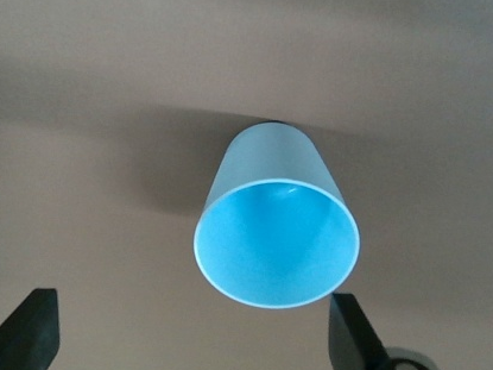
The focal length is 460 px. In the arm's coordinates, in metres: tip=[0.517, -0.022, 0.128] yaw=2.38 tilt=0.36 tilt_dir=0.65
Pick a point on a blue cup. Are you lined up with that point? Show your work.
Blue cup: at (276, 242)
Going straight down, the gripper lands at: (218, 150)
Error right in the picture ≈ 0.034 m
Error up in the picture ≈ -0.040 m
Picture right, in the arm's axes = (cos(yaw), sin(yaw)) = (cos(2.38), sin(2.38)) = (-0.724, 0.690)
Picture up, in the arm's axes = (-sin(yaw), cos(yaw)) = (-0.690, -0.724)
Move = error right * picture right + error up * picture up = 0.034 * (-0.724, 0.690) + (-0.040) * (-0.690, -0.724) = (0.003, 0.052) m
Target = tip + move = (0.517, -0.022) + (0.003, 0.052) = (0.520, 0.030) m
Distance to move = sqrt(0.003^2 + 0.052^2) = 0.052 m
Lined up (within 0.02 m)? 0.052 >= 0.02, so no
